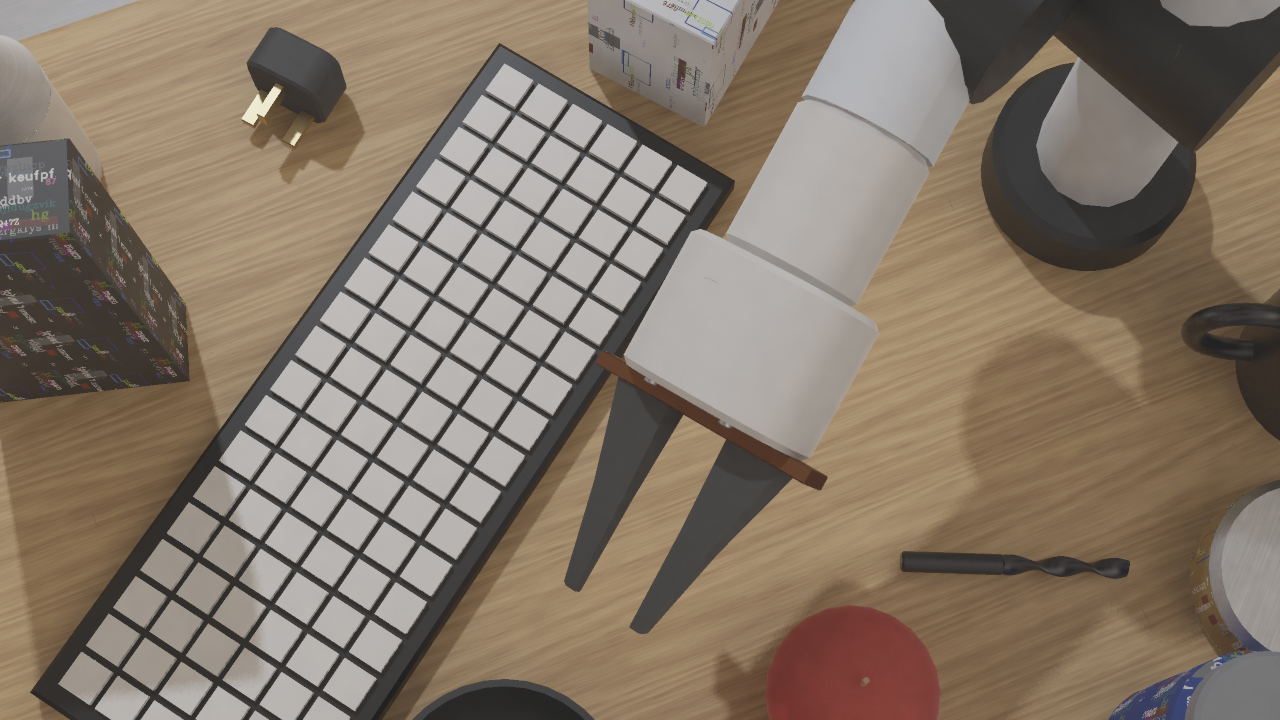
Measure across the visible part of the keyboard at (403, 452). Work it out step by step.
Actual size ≈ 13.1 cm
Endpoints: (273, 357), (508, 528)
Size in pixels = √((508 − 273)² + (528 − 357)²) = 291 px
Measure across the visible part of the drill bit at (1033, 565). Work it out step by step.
Actual size ≈ 10.0 cm
Endpoints: (900, 561), (1128, 568)
Size in pixels = √((1128 − 900)² + (568 − 561)²) = 228 px
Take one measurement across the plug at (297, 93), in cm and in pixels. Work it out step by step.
Actual size ≈ 4.2 cm
Endpoints: (247, 67), (331, 111)
Size in pixels = √((331 − 247)² + (111 − 67)²) = 95 px
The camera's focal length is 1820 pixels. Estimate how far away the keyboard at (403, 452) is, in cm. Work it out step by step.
Depth = focal length × actual size / size in pixels = 1820 × 13.1 / 291 = 81.9 cm
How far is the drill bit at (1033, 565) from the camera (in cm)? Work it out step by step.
Depth = focal length × actual size / size in pixels = 1820 × 10.0 / 228 = 79.8 cm
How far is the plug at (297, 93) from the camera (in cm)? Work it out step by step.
Depth = focal length × actual size / size in pixels = 1820 × 4.2 / 95 = 80.5 cm
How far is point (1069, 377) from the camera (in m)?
0.83
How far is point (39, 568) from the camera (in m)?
0.79
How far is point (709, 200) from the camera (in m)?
0.83
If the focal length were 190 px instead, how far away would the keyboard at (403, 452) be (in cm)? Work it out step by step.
Depth = focal length × actual size / size in pixels = 190 × 13.1 / 291 = 8.6 cm
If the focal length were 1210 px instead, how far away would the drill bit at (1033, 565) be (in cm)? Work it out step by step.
Depth = focal length × actual size / size in pixels = 1210 × 10.0 / 228 = 53.1 cm
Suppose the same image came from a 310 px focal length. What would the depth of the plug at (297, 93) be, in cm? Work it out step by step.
Depth = focal length × actual size / size in pixels = 310 × 4.2 / 95 = 13.7 cm
